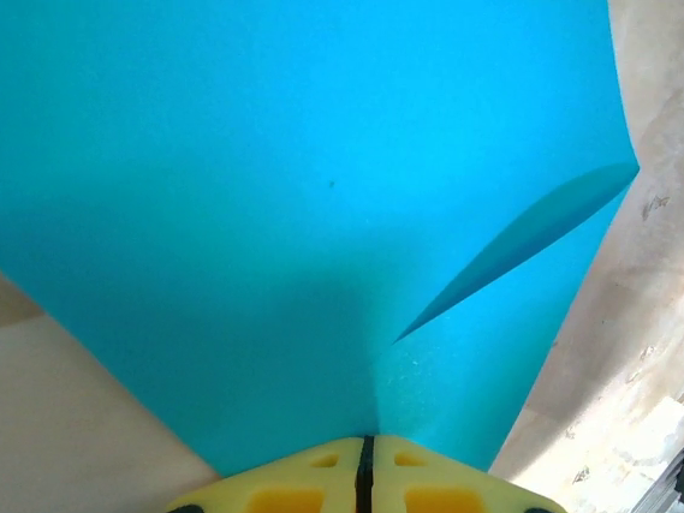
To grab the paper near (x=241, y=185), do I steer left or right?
left

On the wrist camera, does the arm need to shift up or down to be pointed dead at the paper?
up

